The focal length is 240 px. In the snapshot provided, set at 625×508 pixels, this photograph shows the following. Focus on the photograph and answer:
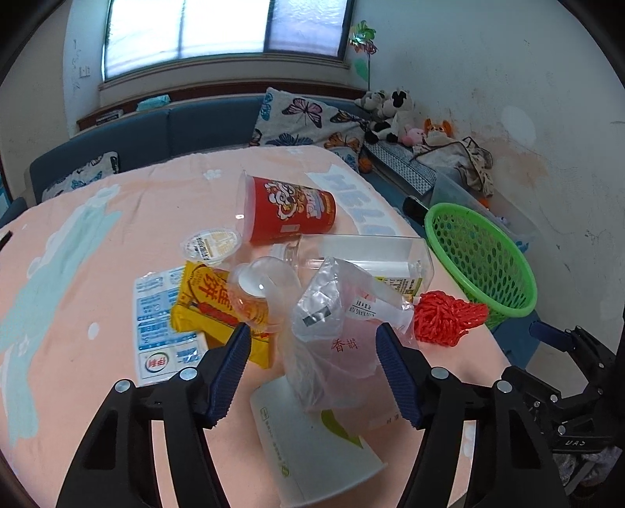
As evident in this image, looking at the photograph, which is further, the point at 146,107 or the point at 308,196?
the point at 146,107

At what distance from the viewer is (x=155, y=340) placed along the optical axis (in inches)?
5.86

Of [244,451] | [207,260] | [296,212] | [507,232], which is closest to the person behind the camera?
[244,451]

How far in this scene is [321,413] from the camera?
0.116 m

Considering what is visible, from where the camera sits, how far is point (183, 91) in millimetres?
983

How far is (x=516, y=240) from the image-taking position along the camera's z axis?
559mm

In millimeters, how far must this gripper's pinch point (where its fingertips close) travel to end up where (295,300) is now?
63

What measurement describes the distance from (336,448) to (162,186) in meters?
0.467

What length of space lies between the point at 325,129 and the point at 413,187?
52.7cm

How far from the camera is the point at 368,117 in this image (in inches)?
47.84

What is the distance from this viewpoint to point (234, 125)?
1021mm

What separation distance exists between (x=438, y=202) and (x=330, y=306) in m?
0.919

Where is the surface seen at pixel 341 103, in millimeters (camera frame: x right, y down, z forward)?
(170, -930, 1149)

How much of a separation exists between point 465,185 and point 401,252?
942mm

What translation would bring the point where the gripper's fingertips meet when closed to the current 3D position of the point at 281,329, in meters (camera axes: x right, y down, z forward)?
(-0.025, 0.019, 0.067)

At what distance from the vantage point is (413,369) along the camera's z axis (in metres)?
0.079

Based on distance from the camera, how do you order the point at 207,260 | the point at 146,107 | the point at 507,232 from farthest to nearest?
the point at 146,107
the point at 507,232
the point at 207,260

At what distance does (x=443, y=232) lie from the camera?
1.524ft

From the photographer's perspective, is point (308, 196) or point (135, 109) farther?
point (135, 109)

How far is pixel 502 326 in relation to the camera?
0.597 m

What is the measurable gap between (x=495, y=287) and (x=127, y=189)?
0.799 meters

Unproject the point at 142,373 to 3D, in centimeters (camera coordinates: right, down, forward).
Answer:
(-12.2, 7.8, 12.8)

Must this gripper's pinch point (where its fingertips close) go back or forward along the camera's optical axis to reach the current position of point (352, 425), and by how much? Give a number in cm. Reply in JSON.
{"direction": "back", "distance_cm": 2.0}

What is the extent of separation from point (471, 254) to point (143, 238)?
63.5cm

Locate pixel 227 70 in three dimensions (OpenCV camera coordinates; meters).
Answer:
(-0.617, -1.440, 1.258)

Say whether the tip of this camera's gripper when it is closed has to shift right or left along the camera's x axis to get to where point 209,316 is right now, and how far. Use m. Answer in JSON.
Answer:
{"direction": "left", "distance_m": 0.073}

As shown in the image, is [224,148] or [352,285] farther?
[224,148]
